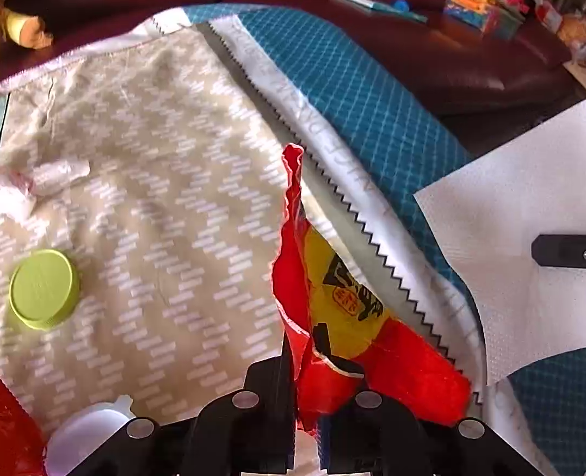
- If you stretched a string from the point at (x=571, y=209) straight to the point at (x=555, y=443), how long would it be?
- around 19.3 centimetres
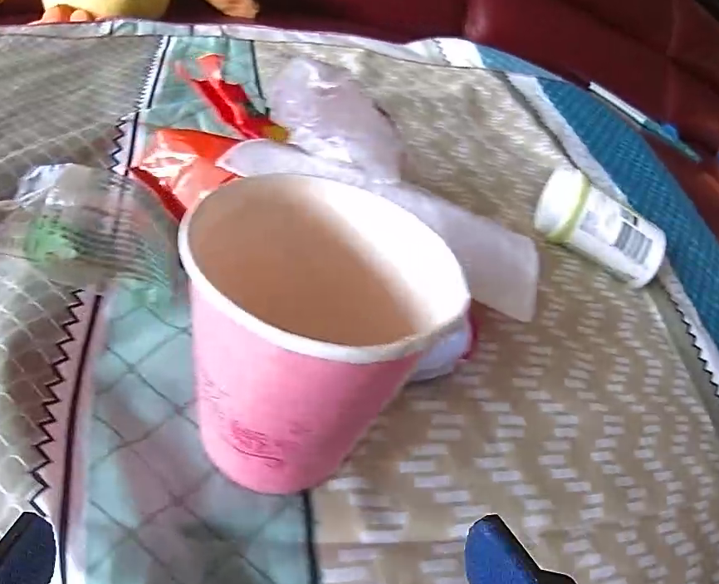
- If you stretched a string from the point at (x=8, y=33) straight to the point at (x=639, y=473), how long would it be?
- around 63.1 centimetres
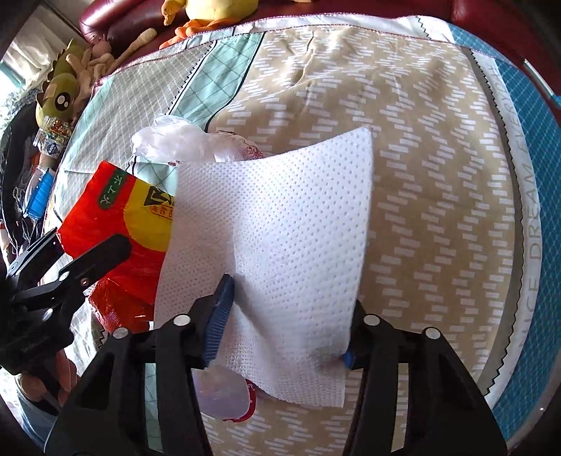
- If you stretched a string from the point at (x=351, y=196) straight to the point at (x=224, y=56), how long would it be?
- around 27.7 centimetres
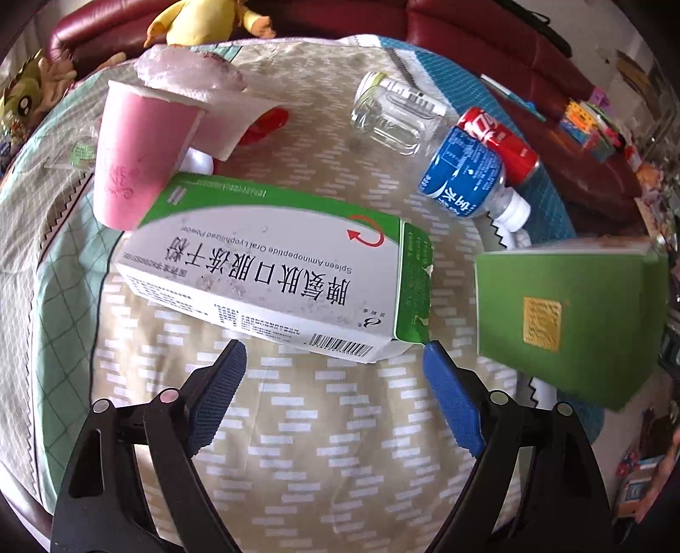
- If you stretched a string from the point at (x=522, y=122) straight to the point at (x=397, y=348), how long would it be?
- around 91.3 centimetres
